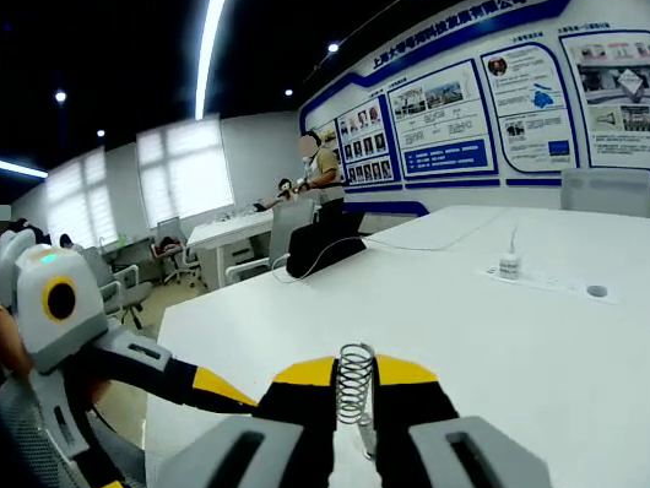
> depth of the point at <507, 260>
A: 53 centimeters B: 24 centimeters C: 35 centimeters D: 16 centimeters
C
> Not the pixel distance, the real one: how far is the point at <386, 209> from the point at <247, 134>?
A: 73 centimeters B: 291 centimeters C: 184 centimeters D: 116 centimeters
B
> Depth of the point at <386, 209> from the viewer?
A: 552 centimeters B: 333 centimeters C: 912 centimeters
B
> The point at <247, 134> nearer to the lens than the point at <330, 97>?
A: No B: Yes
A
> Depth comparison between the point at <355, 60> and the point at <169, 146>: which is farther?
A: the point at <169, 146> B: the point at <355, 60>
A
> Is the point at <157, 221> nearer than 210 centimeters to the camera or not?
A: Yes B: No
B
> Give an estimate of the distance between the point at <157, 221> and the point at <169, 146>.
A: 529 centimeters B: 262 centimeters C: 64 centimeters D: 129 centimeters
D
